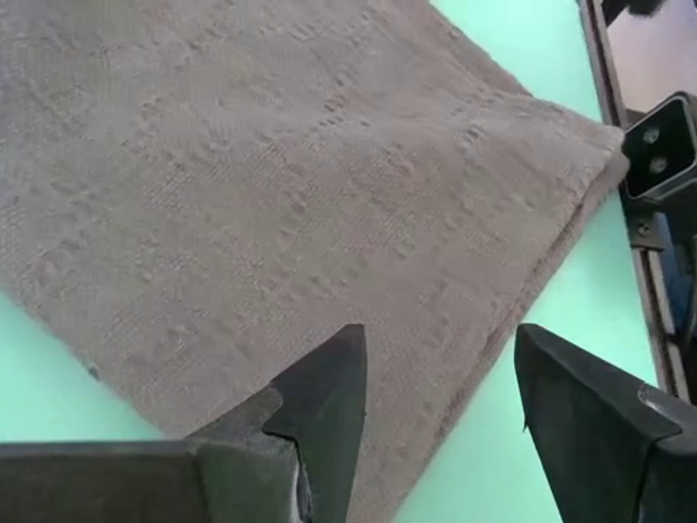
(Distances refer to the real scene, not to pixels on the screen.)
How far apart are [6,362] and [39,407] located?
0.74 inches

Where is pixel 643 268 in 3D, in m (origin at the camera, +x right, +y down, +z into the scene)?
(0.161, 0.003, 0.239)

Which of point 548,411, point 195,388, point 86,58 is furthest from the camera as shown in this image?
point 86,58

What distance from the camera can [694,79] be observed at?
193.5 centimetres

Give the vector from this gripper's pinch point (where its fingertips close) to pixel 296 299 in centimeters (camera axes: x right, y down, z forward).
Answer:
(-4.1, -0.5, 7.8)

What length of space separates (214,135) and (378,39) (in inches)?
4.30

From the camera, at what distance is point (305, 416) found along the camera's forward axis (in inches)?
2.59

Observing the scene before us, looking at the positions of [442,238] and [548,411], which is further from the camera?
[442,238]

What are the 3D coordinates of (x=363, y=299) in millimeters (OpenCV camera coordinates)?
(7, 16, 190)

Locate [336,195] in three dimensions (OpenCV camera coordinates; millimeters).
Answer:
(-5, -28, 203)

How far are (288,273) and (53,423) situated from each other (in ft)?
0.296

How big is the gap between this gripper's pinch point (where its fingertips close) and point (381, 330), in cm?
8.0

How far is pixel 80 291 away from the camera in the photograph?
169mm

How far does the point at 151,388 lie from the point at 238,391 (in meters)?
0.028

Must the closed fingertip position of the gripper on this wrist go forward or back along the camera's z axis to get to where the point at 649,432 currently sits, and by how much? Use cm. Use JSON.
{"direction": "back", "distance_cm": 5.1}

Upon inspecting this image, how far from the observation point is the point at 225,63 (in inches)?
8.73

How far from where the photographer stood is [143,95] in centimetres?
20.4

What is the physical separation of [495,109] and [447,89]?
0.091 ft

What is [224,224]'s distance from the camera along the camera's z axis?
0.191 meters

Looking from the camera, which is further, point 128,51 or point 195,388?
point 128,51

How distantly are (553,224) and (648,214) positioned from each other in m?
0.073

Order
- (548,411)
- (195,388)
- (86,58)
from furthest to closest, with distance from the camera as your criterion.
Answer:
(86,58), (195,388), (548,411)

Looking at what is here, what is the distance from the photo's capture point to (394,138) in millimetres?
217

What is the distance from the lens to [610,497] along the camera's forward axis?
0.064m

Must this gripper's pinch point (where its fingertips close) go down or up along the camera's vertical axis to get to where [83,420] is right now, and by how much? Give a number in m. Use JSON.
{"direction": "down", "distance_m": 0.032}

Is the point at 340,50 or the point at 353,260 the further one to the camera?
the point at 340,50

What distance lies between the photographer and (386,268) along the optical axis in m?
0.197
